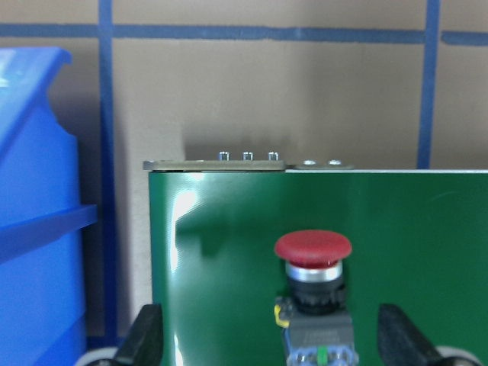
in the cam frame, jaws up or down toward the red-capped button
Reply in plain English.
Shift up.

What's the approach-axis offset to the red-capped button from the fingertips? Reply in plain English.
The red-capped button: 0.041m.

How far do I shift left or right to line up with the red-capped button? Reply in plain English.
Something like 0.021m to the right.

